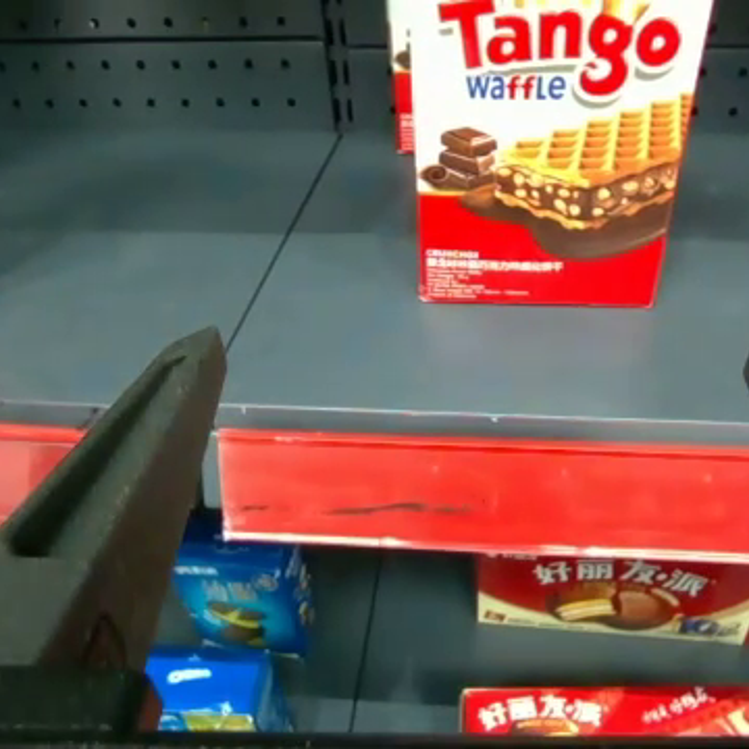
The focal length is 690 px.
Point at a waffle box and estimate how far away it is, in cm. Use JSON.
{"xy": [554, 80], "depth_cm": 23.3}
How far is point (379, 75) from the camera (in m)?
0.46
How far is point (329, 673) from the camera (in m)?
0.59
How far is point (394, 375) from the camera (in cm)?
25.0
